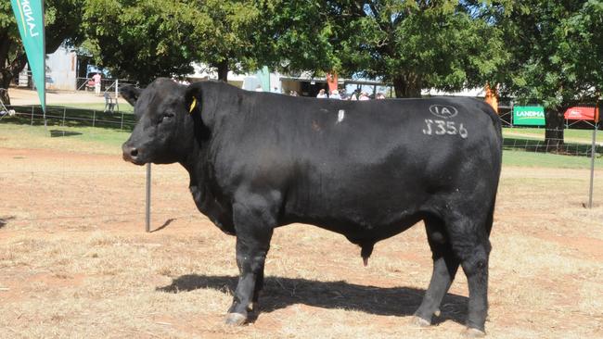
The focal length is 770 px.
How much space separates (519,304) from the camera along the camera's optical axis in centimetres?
701

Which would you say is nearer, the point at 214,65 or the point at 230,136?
the point at 230,136

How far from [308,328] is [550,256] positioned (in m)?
4.59

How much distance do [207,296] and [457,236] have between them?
223 cm

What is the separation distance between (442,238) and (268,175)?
1510 mm

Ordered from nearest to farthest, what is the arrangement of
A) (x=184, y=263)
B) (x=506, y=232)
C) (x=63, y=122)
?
(x=184, y=263)
(x=506, y=232)
(x=63, y=122)

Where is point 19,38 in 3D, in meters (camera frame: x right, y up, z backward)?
(-9.82, 4.56, -26.64)

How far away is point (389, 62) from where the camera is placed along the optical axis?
94.7ft

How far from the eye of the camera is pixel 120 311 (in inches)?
239

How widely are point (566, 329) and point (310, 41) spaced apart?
22833 mm

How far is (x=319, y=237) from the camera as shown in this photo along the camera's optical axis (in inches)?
387

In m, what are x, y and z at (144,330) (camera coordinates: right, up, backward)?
(-1.16, -1.18, -5.63)

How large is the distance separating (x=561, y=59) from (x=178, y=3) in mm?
14764

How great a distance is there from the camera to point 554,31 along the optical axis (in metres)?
30.1

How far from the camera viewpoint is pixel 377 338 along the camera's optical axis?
5719 mm

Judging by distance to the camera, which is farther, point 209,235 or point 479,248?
point 209,235

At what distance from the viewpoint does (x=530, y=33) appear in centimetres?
3256

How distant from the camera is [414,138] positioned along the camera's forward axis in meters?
5.91

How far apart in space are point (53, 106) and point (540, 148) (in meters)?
23.2

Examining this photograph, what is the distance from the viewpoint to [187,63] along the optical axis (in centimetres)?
3706

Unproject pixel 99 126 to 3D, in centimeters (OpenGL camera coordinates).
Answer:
(-761, 163, -2889)

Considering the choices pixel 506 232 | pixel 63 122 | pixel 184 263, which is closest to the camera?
pixel 184 263

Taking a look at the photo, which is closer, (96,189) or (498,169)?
(498,169)
